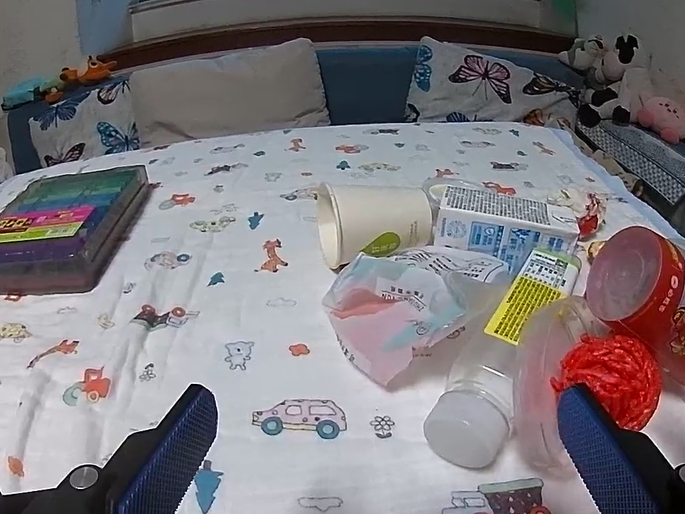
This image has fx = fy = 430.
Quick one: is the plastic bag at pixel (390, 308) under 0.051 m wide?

No

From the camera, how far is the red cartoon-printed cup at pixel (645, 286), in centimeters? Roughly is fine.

The depth is 19 cm.

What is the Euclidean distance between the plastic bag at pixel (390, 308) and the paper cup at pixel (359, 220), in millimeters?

Roughly 92 mm in a straight line.

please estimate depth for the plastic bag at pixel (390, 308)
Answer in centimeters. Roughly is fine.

About 26 cm.

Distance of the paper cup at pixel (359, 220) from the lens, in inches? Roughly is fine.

About 13 in.

